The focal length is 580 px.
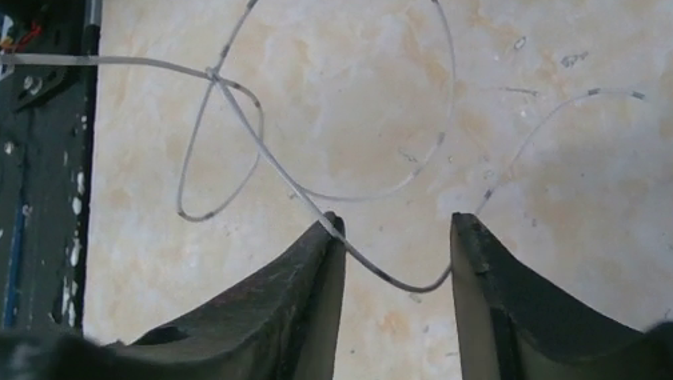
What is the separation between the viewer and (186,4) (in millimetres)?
390

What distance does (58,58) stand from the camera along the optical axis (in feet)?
1.448

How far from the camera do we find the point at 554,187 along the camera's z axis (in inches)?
8.39

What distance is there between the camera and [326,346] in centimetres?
12.8

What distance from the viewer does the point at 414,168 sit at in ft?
0.831

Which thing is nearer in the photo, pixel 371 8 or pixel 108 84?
pixel 371 8

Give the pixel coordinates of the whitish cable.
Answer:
[216,76]

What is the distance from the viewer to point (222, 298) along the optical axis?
0.097 meters

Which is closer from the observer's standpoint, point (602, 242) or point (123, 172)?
point (602, 242)

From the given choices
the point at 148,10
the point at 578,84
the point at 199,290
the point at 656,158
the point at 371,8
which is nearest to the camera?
the point at 656,158

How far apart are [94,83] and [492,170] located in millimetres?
324

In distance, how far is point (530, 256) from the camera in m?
0.213

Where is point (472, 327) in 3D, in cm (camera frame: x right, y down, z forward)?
(2.7, 2.8, 11.6)

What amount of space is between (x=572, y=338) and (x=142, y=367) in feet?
0.167

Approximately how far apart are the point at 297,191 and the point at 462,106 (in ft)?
0.299

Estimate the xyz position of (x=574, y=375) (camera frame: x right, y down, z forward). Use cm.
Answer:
(1.9, 1.5, 4.6)

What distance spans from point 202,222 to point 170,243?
26 millimetres

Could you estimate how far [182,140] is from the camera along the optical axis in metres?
0.356
